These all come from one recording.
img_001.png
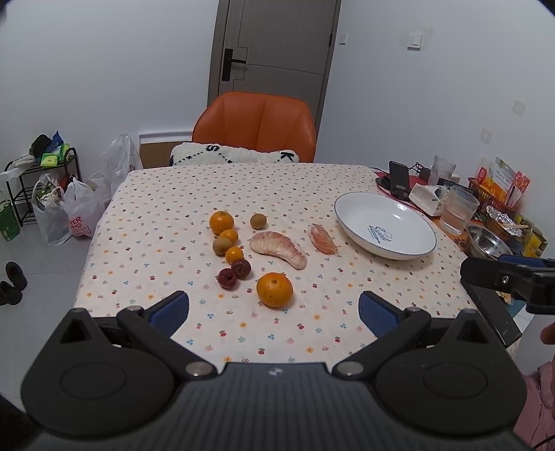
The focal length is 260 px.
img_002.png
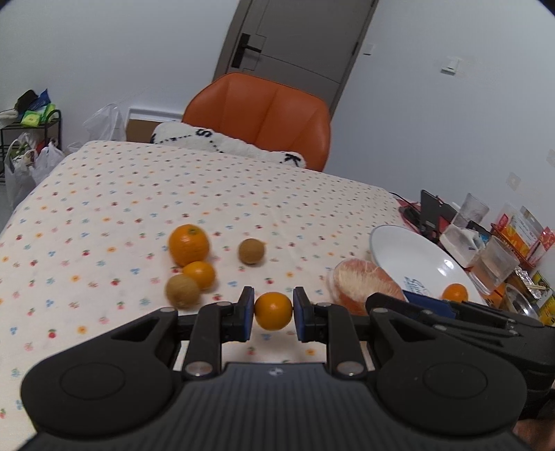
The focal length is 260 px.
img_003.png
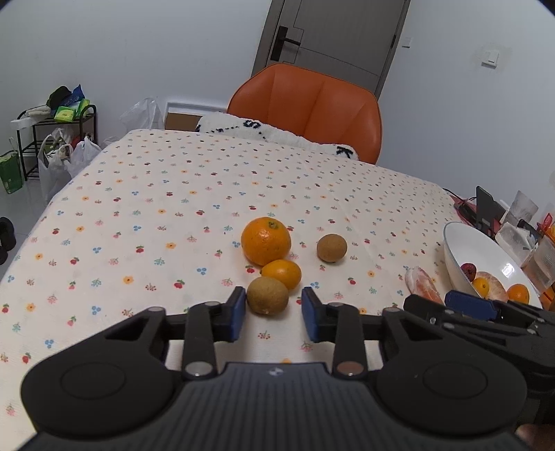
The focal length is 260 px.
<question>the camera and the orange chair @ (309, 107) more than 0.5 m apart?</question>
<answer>Yes</answer>
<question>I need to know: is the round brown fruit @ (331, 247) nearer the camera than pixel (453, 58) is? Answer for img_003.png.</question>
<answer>Yes</answer>
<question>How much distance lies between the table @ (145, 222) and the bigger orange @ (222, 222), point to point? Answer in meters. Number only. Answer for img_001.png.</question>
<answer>0.143</answer>
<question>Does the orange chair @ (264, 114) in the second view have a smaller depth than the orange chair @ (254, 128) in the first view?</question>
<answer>Yes</answer>
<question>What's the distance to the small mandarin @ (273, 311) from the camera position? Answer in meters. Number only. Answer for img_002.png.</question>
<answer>0.140</answer>
